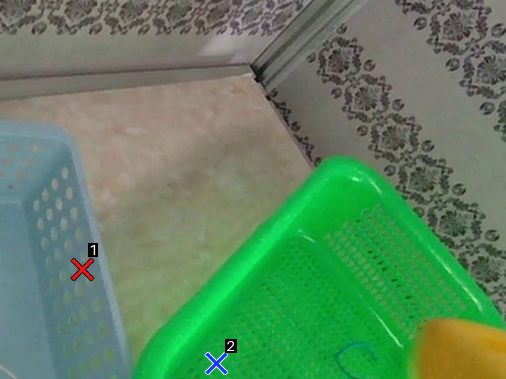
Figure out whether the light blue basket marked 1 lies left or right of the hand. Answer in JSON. {"answer": "left"}
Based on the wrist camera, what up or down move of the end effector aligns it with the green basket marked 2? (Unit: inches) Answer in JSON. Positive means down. {"down_in": 10.3}
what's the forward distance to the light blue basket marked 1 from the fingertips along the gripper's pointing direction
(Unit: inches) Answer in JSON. {"answer_in": 7.5}
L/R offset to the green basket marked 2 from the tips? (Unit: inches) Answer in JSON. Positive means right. {"right_in": 1.0}
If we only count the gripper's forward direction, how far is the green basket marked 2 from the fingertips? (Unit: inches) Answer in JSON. {"answer_in": 9.1}
